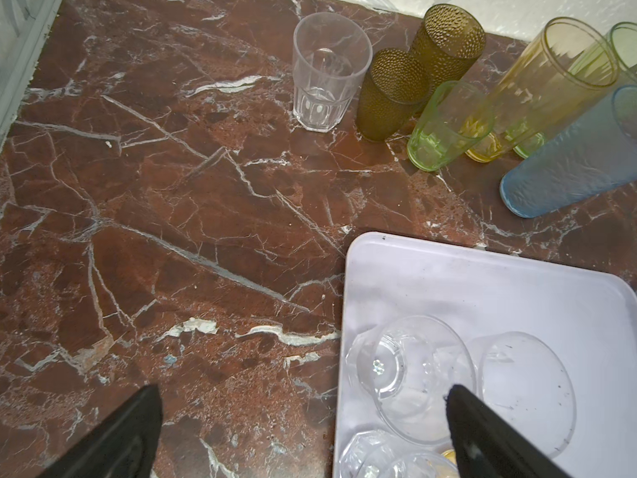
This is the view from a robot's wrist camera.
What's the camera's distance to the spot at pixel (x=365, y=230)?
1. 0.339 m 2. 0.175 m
1

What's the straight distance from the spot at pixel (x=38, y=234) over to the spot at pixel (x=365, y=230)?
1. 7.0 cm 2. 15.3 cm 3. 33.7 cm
3

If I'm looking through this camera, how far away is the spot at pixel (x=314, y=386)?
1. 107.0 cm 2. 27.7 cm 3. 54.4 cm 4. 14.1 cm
2

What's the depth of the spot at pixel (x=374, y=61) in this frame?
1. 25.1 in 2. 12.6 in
2

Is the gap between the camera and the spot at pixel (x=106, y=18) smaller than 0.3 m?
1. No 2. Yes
1

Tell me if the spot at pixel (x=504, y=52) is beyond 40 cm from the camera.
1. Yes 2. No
1

